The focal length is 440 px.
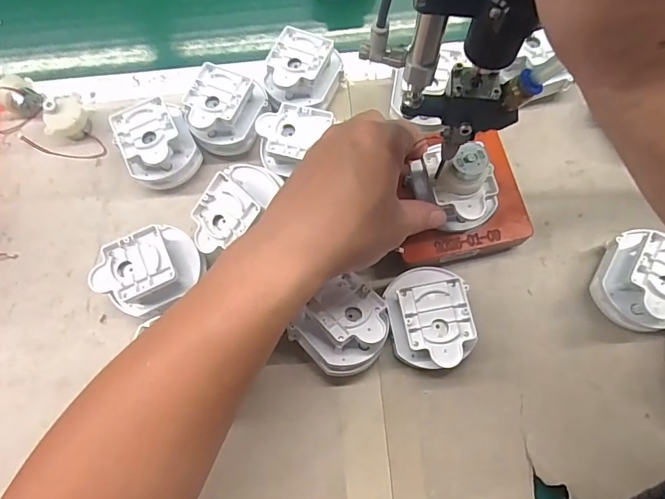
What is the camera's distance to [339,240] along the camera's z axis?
0.223 meters

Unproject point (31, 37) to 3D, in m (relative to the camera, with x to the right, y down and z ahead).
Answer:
(-0.303, -0.213, 0.442)

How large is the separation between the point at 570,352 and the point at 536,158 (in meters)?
0.159

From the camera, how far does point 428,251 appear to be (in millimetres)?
324

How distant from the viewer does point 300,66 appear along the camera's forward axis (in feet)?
1.153

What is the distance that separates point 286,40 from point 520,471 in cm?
36.9

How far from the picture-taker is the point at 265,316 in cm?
20.9

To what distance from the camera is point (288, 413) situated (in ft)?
1.052

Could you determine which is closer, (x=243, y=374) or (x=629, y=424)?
(x=243, y=374)

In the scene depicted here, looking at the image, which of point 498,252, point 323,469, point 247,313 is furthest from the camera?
point 498,252

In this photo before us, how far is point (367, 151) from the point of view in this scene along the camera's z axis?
237mm

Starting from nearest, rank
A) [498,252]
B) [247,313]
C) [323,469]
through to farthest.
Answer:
[247,313] < [323,469] < [498,252]

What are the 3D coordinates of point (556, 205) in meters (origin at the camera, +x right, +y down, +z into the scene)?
(0.184, -0.036, 0.360)

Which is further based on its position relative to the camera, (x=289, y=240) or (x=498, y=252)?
(x=498, y=252)

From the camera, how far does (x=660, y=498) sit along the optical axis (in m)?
0.240

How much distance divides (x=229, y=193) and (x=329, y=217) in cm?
11.3

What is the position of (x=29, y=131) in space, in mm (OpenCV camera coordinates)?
(-267, -104, 388)

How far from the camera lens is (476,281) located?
34.5cm

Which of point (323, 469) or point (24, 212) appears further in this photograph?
point (24, 212)

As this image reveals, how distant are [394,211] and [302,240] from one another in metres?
0.061

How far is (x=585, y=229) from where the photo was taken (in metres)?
0.352

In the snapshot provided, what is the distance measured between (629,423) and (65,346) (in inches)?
16.45

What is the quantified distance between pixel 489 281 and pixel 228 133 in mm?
243
